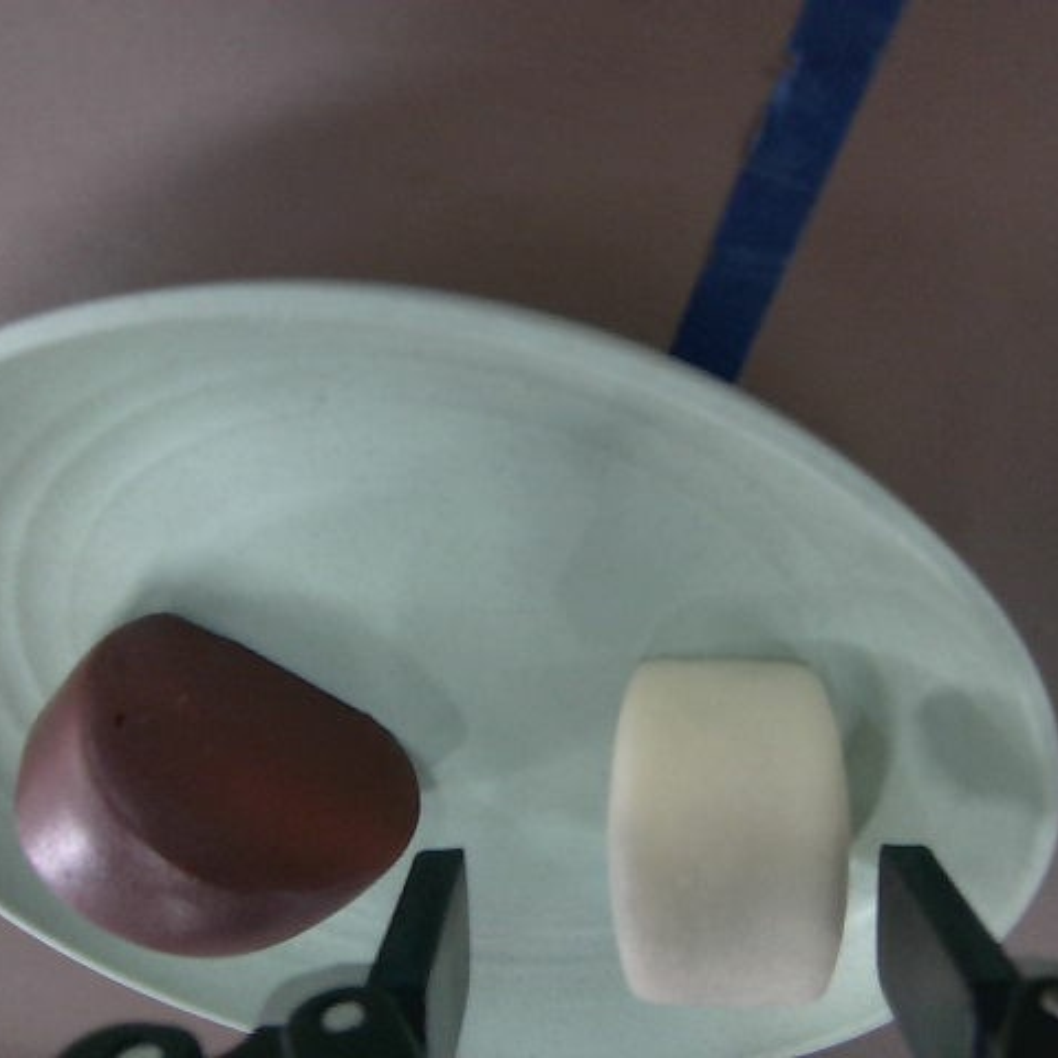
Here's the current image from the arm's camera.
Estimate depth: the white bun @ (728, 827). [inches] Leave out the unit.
5.8
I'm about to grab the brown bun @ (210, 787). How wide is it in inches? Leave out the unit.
2.3
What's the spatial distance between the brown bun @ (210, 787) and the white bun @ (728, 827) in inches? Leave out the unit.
3.1
